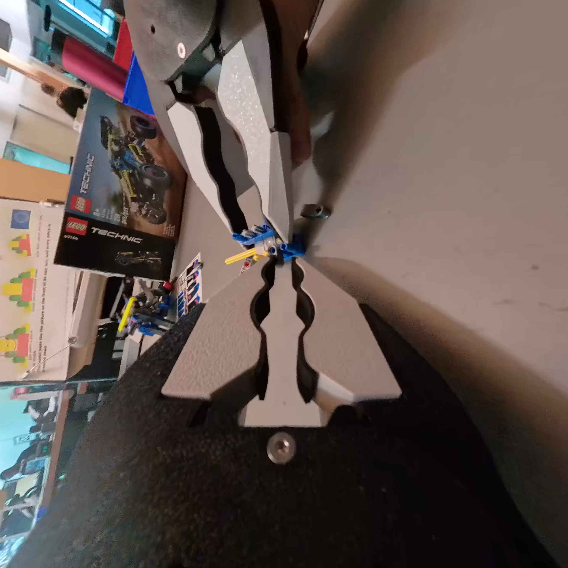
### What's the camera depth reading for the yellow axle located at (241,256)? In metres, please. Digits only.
0.183

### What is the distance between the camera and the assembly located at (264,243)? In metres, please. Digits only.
0.170

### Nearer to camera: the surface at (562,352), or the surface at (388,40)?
surface at (562,352)

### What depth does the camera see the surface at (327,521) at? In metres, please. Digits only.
0.041

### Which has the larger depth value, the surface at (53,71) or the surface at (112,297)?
surface at (53,71)

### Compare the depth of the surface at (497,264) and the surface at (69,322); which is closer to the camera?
surface at (497,264)

